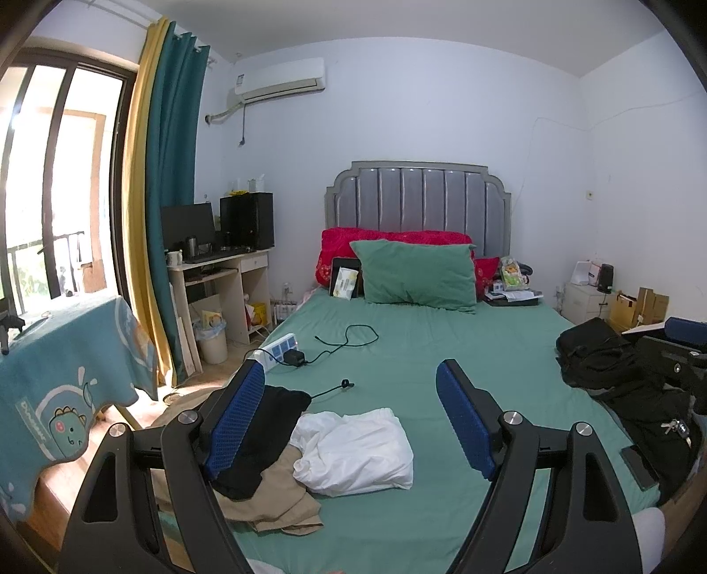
Question: The black garment at pixel [265, 424] vs the green pillow at pixel [416, 276]: is the first one nearer the camera?
Answer: yes

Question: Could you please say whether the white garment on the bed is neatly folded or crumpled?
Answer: Crumpled

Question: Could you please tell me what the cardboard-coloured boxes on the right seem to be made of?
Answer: Cardboard

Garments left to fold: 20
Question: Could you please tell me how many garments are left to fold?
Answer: 20 garments

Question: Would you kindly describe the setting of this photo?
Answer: It is a bedroom with a large bed, a desk and a tall glass door.

